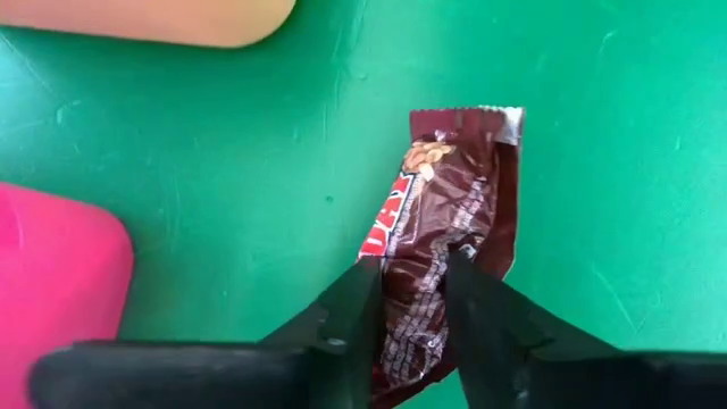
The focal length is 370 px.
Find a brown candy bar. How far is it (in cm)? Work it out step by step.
Location: (448, 211)
Endpoints: (427, 383), (446, 109)
Apparent size = √((446 - 427)² + (383 - 109)²) = 275 px
Actual size ≈ 7.4 cm
Depth = focal length × actual size / apparent size = 370 × 7.4 / 275 = 10.0 cm
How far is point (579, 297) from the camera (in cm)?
11.4
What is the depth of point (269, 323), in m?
0.12
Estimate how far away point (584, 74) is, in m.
0.12
